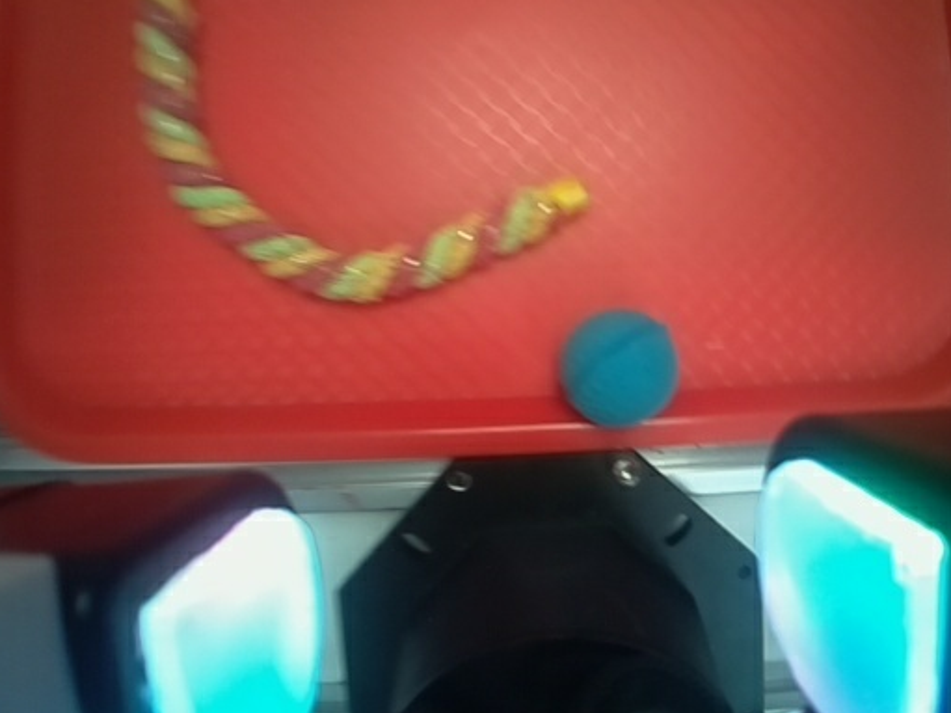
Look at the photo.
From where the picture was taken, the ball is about 7.6 in away.
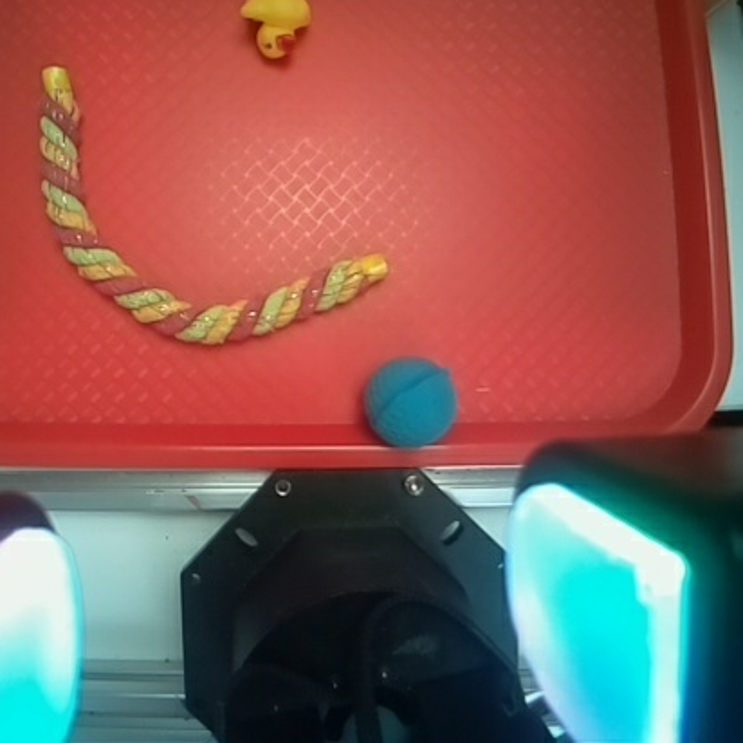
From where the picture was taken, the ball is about 9.7 in away.
